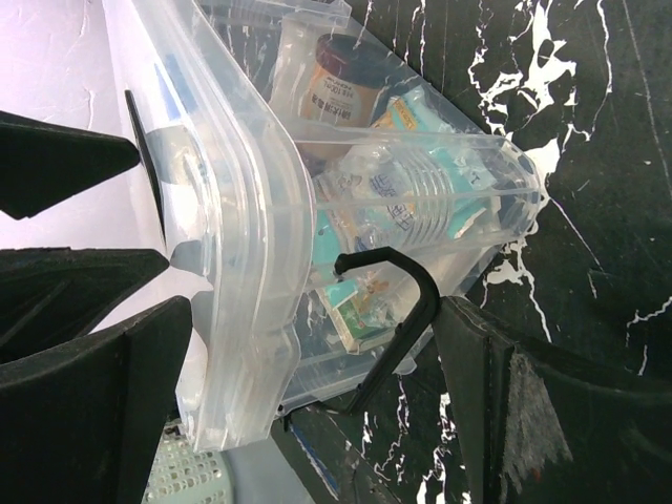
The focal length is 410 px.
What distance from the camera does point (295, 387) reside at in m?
0.206

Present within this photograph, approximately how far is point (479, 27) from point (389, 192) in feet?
0.340

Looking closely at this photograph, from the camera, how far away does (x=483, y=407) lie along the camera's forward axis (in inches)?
4.11

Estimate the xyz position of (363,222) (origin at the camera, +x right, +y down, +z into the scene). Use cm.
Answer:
(0.9, -1.1, 13.5)

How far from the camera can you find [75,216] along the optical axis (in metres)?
0.648

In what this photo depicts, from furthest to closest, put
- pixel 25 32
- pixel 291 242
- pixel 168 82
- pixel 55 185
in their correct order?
1. pixel 25 32
2. pixel 55 185
3. pixel 168 82
4. pixel 291 242

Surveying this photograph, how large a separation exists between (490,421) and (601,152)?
108 millimetres

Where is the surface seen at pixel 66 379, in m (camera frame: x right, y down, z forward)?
(-0.050, 0.023, 0.075)

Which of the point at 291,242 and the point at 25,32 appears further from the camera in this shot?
the point at 25,32

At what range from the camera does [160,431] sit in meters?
0.118

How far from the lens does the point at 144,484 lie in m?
0.107

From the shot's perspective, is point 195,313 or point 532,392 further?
point 195,313

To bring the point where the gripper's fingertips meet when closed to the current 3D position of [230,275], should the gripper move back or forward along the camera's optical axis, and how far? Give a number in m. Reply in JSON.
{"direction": "back", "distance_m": 0.037}

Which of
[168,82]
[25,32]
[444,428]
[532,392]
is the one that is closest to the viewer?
[532,392]

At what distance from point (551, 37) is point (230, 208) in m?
0.141

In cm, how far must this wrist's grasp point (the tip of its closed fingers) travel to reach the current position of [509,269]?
9.5

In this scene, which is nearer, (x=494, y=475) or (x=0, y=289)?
(x=494, y=475)

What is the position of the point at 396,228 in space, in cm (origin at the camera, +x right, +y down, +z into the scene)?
(2.0, -0.9, 14.2)

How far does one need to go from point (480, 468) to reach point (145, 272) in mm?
140

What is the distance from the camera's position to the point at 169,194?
0.502 feet

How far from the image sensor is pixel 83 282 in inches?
6.19

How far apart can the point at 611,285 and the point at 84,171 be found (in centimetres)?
24.8

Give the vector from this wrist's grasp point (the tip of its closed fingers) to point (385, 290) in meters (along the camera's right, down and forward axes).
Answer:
(0.033, 0.001, 0.065)

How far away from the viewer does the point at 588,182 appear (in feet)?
0.499

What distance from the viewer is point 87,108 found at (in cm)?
61.3

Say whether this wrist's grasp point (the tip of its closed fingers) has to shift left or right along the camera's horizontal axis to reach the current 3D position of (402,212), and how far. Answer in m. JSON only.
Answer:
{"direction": "right", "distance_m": 0.031}

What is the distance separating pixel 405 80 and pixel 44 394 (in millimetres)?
208
